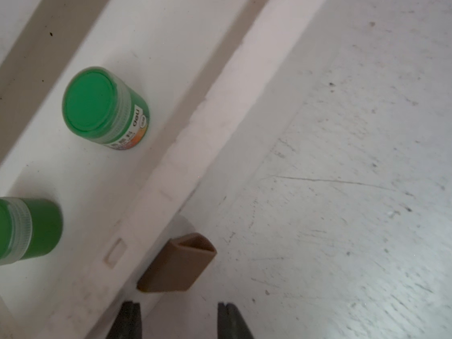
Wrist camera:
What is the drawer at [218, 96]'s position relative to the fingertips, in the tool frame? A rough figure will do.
9 mm to the right, 70 mm up and 12 mm forward

